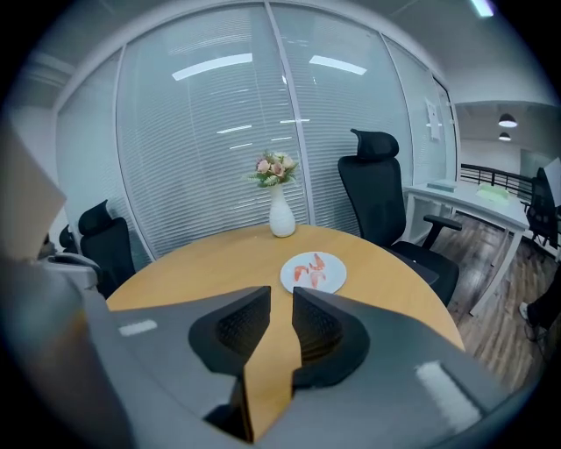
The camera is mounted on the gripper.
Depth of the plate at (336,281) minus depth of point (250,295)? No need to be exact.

Around 18cm, I think.

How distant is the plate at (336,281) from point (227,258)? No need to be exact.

~36cm

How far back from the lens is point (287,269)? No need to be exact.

The camera is 32cm from point (287,269).

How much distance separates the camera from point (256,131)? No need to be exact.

About 59cm from the camera.

